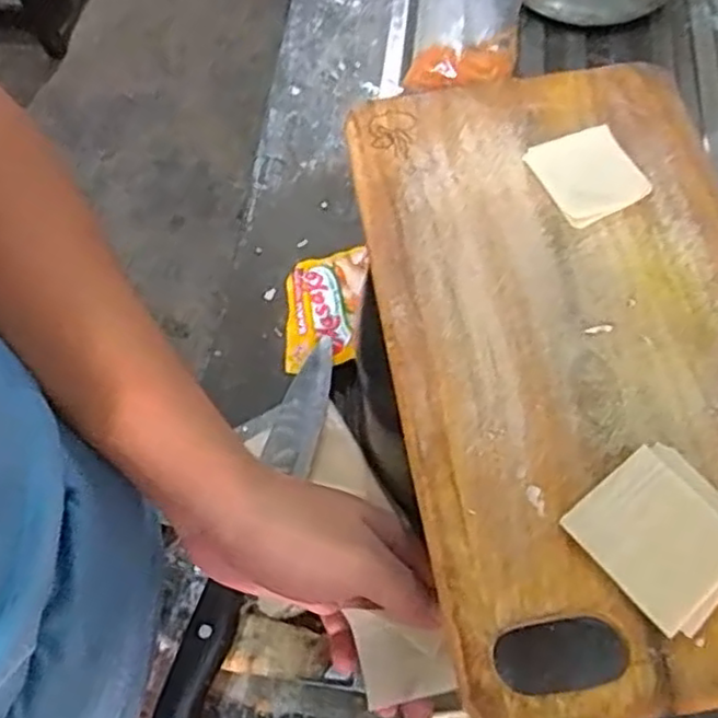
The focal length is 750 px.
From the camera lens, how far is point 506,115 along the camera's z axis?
0.399 meters

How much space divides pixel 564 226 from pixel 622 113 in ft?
0.270

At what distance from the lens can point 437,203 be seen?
375mm

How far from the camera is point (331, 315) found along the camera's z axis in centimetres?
51.8

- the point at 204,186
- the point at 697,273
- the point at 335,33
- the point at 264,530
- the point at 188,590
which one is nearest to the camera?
the point at 264,530

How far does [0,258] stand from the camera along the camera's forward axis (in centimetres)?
32.4

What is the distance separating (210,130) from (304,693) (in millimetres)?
1507

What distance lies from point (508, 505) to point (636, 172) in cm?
18.5

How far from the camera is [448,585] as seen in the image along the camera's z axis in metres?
0.292

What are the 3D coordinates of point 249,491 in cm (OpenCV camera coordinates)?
(-4.6, 5.6, 31.8)

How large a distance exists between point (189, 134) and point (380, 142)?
145.3 cm

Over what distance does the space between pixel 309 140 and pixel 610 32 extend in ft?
0.932

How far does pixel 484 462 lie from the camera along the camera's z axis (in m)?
0.313

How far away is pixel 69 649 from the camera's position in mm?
300

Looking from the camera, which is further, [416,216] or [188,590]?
[188,590]

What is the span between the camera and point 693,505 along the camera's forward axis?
294mm

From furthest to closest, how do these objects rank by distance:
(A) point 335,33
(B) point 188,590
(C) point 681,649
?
(A) point 335,33 → (B) point 188,590 → (C) point 681,649

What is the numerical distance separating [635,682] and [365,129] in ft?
0.938

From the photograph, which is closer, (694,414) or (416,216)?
(694,414)

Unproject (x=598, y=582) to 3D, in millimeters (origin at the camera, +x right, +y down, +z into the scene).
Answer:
(91, 85, 288)

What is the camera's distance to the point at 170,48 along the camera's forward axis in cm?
178.4

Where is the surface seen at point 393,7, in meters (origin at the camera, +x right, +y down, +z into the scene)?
(0.031, -0.314, 0.673)
